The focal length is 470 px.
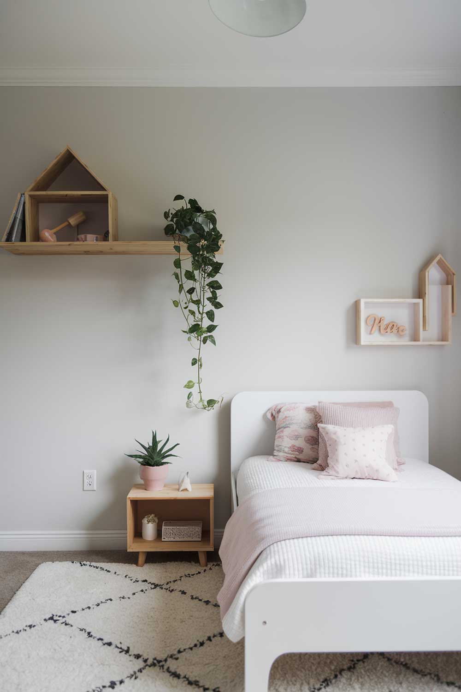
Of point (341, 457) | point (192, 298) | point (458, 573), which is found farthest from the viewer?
point (192, 298)

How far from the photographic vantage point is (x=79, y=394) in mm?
2723

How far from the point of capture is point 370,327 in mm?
2717

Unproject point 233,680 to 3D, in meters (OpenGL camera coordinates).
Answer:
(0.01, -1.13, -1.59)

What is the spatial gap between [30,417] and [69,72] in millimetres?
1978

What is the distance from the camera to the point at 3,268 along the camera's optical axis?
8.90ft

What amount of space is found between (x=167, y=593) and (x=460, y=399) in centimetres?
194

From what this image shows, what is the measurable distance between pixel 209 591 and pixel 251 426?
86cm

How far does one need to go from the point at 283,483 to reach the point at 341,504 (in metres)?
0.36

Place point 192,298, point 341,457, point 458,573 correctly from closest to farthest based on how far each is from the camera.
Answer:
1. point 458,573
2. point 341,457
3. point 192,298

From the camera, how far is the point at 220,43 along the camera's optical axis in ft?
8.05

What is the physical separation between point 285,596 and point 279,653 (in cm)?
17

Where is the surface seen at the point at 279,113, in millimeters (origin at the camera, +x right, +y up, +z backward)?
(283, 1351, -2738)

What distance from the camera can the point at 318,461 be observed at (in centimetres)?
232

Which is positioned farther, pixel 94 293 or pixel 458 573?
pixel 94 293

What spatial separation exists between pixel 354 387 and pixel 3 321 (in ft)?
6.77

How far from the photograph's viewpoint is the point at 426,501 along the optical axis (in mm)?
1760

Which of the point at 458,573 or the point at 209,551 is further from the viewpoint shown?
the point at 209,551

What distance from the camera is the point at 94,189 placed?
8.91 feet

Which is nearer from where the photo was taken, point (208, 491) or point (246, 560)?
point (246, 560)

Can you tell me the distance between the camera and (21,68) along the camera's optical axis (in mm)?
2666

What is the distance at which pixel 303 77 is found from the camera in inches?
107

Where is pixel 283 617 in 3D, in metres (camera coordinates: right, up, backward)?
(0.16, -0.79, -1.38)
